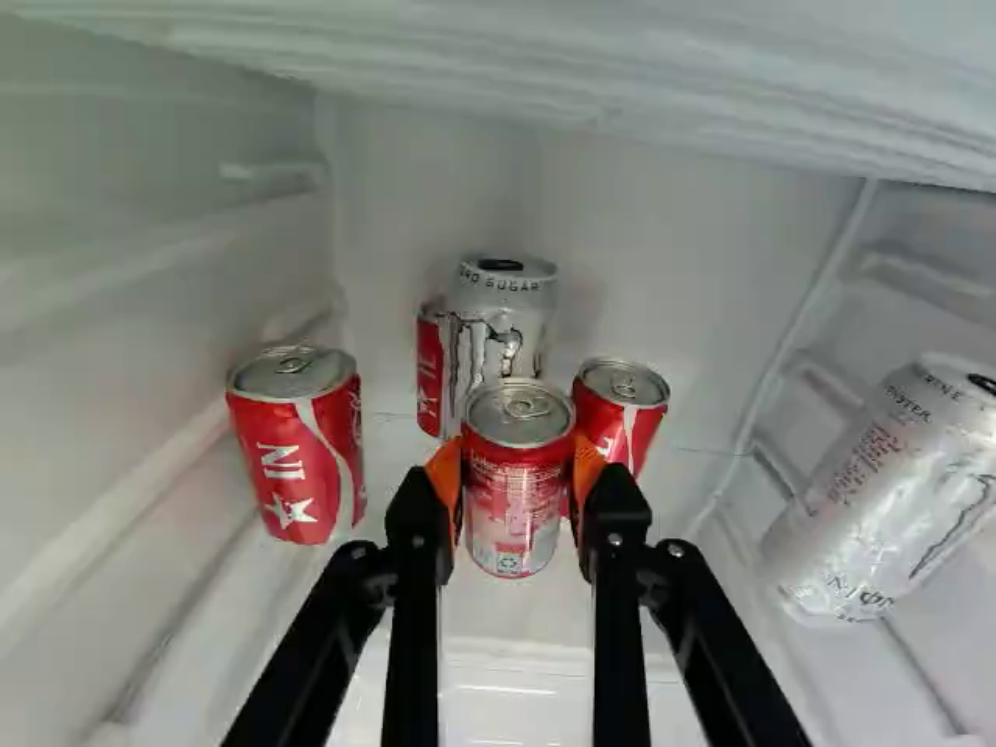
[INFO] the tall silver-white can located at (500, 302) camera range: 19.0 centimeters
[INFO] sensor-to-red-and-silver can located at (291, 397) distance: 16.5 centimeters
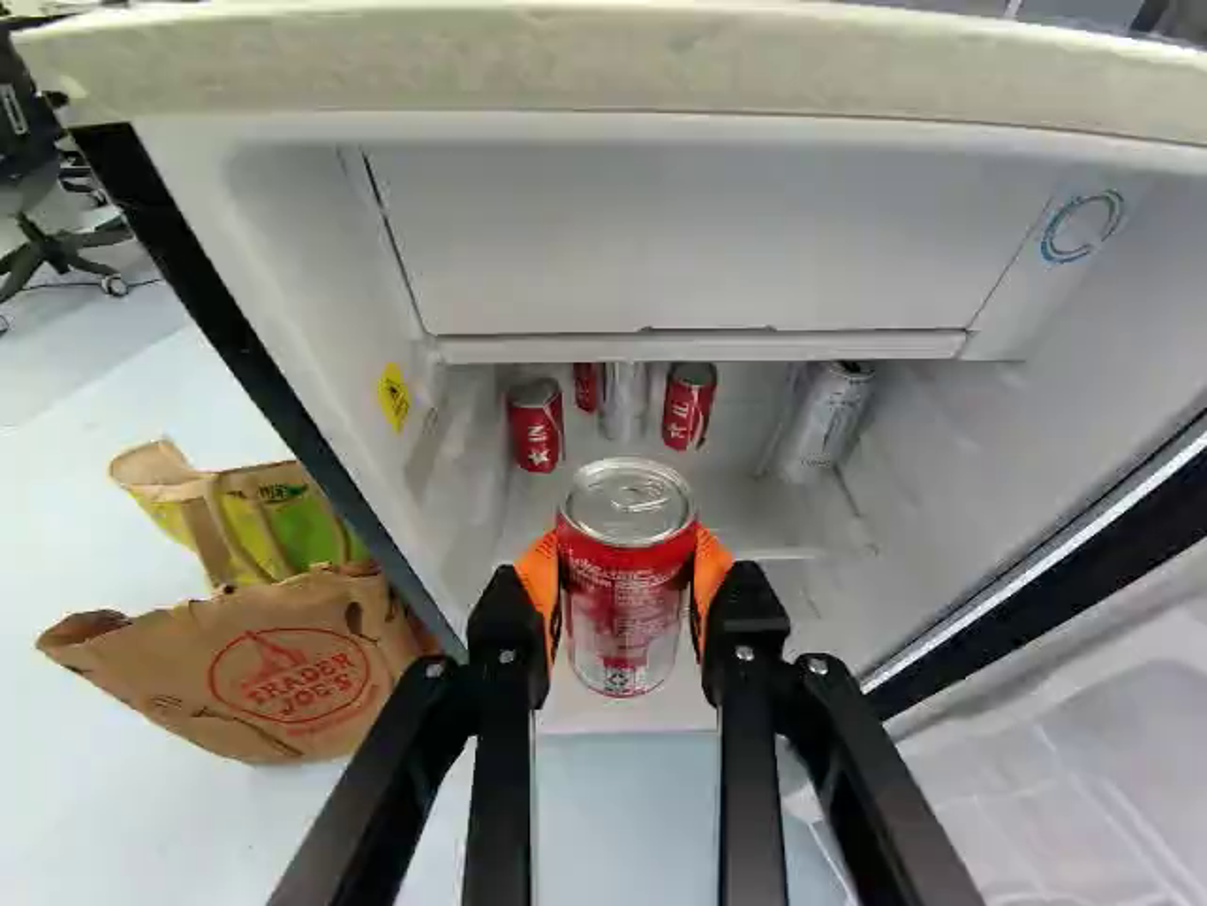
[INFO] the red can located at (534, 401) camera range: 46.4 centimeters
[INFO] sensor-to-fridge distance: 20.4 centimeters
